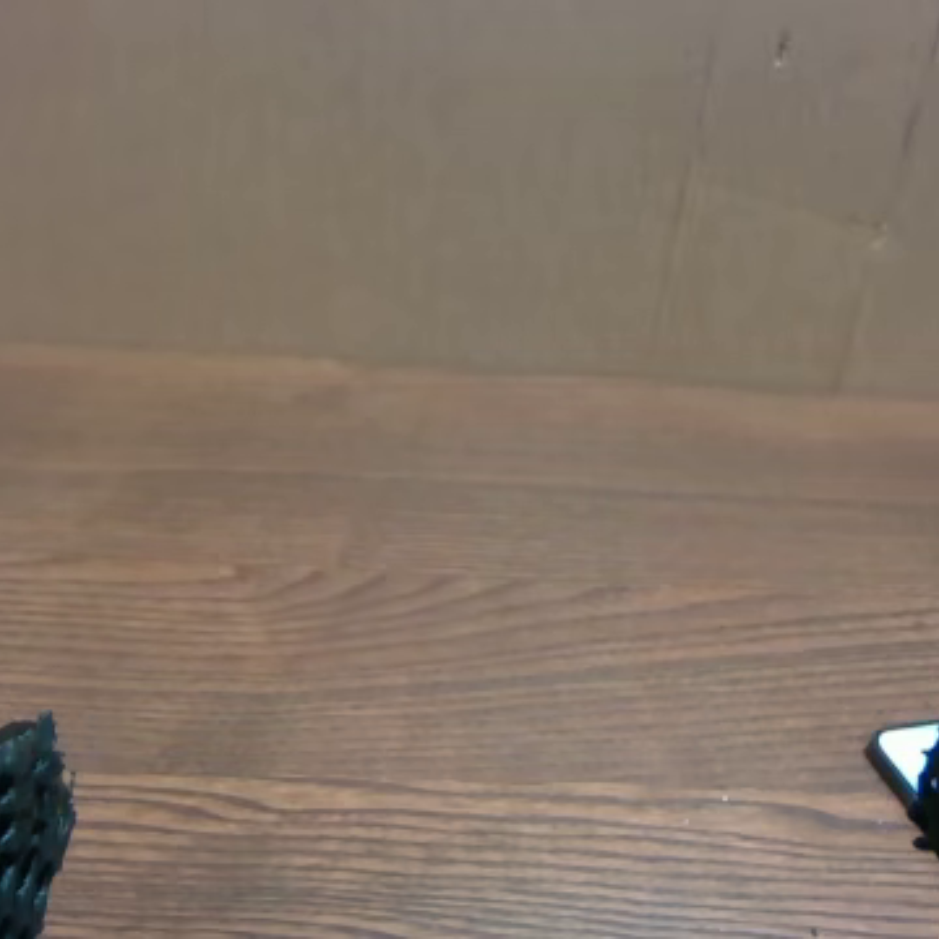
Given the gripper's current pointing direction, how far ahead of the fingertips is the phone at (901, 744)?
About 17.2 centimeters along the axis.
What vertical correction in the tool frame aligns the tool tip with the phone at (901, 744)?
Move 16.3 centimeters down.
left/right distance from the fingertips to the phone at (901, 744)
Looks like 16.4 centimeters to the right.
